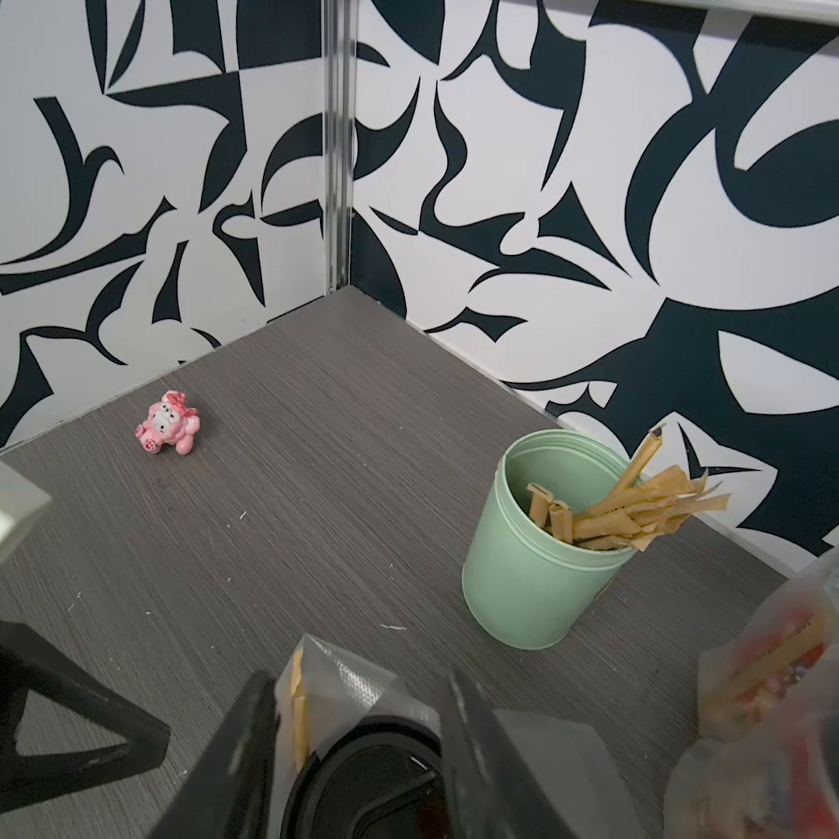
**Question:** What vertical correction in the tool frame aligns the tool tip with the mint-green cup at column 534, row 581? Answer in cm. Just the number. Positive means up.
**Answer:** -16.1

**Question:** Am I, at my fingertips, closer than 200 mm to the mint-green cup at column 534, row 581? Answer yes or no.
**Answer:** No.

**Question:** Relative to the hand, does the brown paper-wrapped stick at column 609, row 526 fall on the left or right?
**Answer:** right

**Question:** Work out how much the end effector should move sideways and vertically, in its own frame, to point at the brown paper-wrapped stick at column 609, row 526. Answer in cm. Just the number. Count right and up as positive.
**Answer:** 13.5, -7.9

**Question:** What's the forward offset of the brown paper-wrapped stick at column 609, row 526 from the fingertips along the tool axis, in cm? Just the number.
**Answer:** 15.2

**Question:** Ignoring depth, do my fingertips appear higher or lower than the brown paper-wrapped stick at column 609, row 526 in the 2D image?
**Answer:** Lower.

